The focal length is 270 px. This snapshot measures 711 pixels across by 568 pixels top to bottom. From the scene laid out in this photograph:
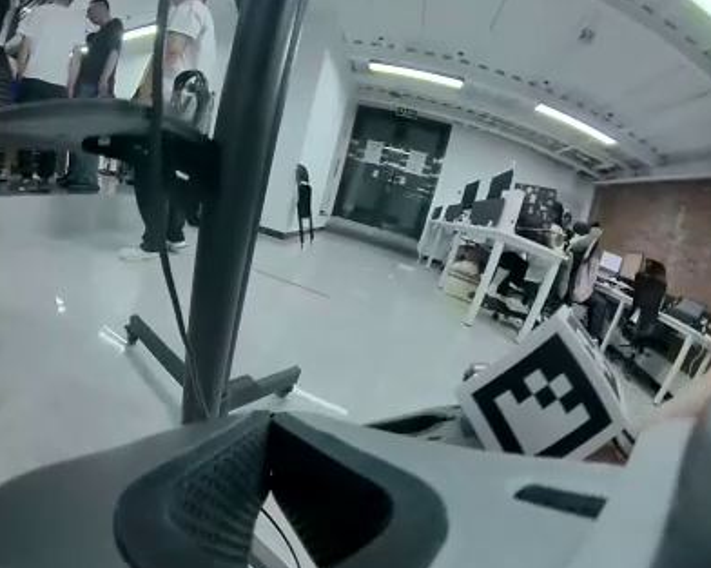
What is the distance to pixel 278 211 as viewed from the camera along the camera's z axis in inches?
122.36

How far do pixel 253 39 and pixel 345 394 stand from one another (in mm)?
964

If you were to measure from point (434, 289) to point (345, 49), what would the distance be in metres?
3.40

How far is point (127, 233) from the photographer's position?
1697 mm

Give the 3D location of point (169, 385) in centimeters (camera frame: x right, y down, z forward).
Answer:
(-51.3, 30.3, 63.0)

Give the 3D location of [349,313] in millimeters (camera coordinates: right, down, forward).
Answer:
(-35, 174, 1668)

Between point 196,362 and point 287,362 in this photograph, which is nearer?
point 196,362

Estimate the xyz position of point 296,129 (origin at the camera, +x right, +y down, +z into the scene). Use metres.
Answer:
(-0.590, -1.779, 2.845)

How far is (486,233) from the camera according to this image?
228.2cm

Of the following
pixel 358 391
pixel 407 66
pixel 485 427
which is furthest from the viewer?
pixel 407 66

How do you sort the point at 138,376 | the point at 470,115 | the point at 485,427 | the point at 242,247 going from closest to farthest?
the point at 485,427
the point at 242,247
the point at 138,376
the point at 470,115

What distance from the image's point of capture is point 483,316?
2716 mm

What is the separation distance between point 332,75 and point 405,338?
3368 millimetres

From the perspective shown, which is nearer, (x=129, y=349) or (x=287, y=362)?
(x=129, y=349)

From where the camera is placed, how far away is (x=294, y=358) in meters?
1.02

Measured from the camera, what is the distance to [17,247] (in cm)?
79.9

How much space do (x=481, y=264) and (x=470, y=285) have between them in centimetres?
33.4

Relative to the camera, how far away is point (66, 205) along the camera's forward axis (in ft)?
4.02

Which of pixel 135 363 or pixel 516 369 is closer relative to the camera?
pixel 516 369

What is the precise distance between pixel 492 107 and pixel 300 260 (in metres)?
3.90

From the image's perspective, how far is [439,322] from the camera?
6.882 feet

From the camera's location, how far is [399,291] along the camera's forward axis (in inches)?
101.46

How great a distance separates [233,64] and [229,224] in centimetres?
14.5
